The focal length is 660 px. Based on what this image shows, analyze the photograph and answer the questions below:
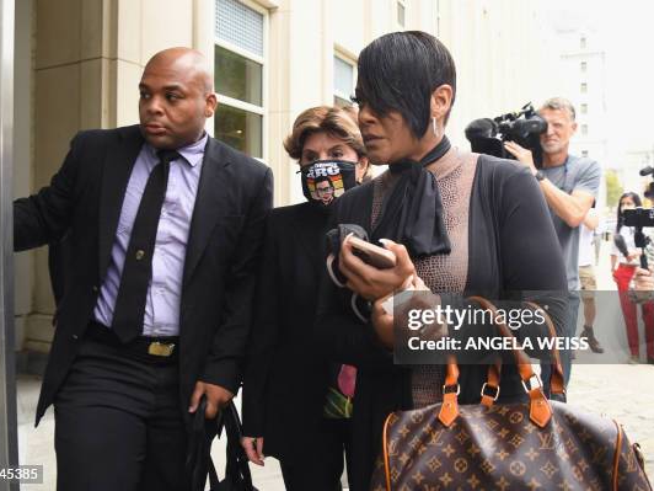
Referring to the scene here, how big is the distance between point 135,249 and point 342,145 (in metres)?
0.81

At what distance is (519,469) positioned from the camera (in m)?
1.20

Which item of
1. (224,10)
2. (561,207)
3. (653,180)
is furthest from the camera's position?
(224,10)

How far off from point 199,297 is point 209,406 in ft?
1.15

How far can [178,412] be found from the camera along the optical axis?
83.7 inches

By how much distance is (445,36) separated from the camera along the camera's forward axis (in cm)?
1542

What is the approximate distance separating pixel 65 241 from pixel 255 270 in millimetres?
655

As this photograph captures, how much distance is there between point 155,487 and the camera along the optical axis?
219cm

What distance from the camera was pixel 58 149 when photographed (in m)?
5.73

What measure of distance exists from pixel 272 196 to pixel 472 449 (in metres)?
1.44

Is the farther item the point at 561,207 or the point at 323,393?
the point at 561,207

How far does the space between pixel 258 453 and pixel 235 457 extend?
160 millimetres

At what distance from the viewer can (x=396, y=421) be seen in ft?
4.25

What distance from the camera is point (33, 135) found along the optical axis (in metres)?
5.89

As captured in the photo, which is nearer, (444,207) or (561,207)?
(444,207)

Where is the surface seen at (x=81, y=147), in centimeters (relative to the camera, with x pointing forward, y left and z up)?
(228, 85, 34)

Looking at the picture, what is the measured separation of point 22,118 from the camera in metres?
5.87

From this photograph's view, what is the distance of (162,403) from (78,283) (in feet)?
1.53

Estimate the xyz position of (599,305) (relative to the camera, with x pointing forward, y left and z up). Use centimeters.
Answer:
(811, -335, -74)

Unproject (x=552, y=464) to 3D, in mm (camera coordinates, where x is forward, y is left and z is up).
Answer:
(1193, -408, -396)

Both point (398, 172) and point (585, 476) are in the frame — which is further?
point (398, 172)

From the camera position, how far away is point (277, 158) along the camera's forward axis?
27.2 feet

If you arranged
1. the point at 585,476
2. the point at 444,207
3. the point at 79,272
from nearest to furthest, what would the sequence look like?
1. the point at 585,476
2. the point at 444,207
3. the point at 79,272
